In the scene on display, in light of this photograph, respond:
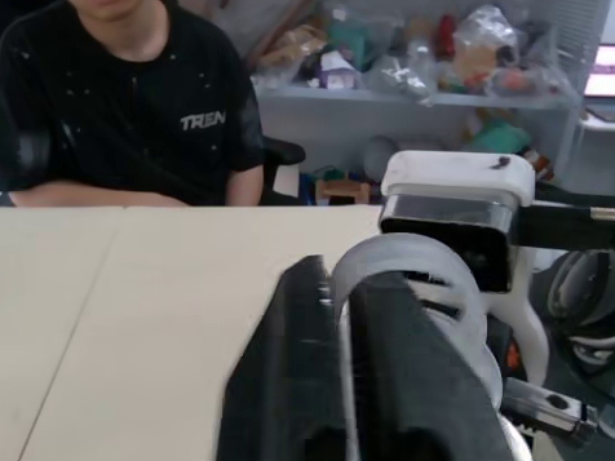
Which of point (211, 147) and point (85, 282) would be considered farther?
point (211, 147)

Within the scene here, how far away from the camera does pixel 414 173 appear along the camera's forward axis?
0.177 meters

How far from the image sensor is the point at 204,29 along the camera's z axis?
87.3cm

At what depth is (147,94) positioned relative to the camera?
83.6 centimetres

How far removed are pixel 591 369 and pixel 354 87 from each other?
50.37 inches

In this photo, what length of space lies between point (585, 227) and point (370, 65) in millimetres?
1481

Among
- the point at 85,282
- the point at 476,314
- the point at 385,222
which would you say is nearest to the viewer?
the point at 476,314

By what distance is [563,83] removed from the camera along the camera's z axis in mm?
1526

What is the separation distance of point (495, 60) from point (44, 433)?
1.506m

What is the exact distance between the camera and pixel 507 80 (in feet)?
4.882

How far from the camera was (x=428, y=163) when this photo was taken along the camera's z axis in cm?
18.1

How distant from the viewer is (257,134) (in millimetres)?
968

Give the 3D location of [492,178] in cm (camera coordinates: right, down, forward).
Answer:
(6.0, -1.7, 16.8)

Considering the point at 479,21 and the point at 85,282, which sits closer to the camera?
the point at 85,282

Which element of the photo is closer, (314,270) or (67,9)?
(314,270)

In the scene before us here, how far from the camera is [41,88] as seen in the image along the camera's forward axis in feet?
2.589

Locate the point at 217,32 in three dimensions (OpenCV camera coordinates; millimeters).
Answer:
(-158, -348, 887)

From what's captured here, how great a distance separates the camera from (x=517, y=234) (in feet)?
0.559

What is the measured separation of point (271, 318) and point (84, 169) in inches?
34.18

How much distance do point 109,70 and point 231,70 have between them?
0.685 ft

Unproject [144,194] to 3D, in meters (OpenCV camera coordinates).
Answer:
(-0.284, -0.062, 0.873)

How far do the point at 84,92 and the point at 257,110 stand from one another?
1.014 ft

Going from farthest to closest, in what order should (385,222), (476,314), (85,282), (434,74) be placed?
(434,74)
(85,282)
(385,222)
(476,314)
